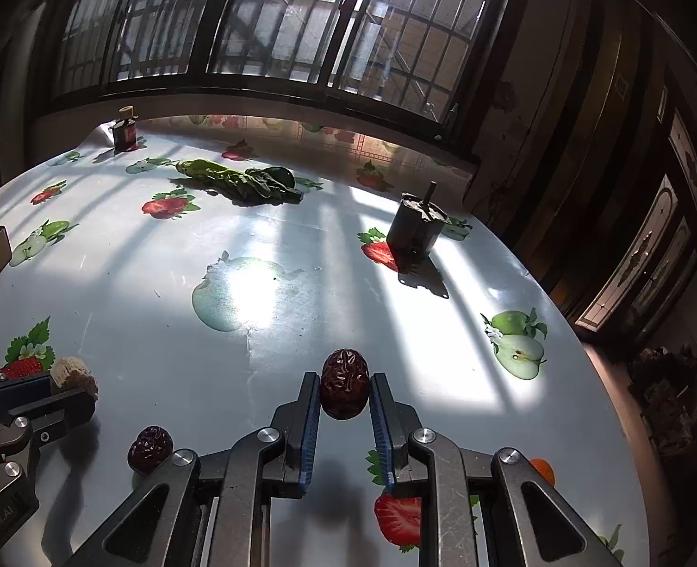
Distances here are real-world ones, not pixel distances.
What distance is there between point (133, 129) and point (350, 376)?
approx. 664 mm

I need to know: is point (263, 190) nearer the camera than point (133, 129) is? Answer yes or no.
yes

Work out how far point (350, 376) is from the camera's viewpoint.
approx. 109 mm

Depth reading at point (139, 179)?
approx. 308 mm

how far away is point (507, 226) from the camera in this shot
approx. 1211 mm

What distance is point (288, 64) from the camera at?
approx. 974 mm

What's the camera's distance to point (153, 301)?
approx. 167 mm

